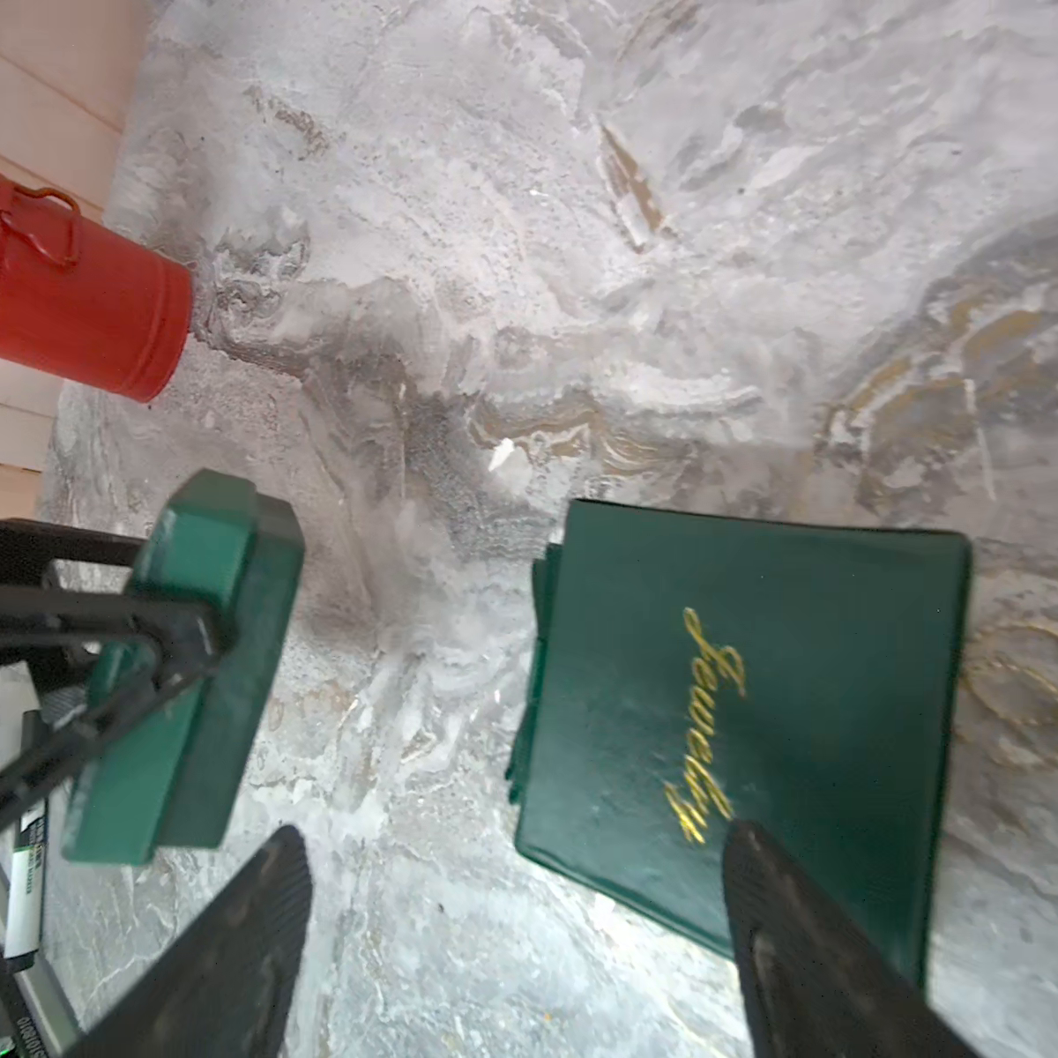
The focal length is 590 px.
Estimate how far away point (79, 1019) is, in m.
0.33
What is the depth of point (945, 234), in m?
0.14
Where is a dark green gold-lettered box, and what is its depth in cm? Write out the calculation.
Location: (742, 681)
Edges: (526, 712), (944, 760)
Size in pixels = sqrt((944 - 526)**2 + (760 - 712)**2) = 421 px
Physical size ~ 8.8 cm
Distance = focal length * physical size / size in pixels = 590 * 8.8 / 421 = 12.3 cm
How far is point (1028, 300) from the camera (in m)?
0.13
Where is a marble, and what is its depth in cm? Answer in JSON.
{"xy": [972, 266], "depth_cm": 14.1}
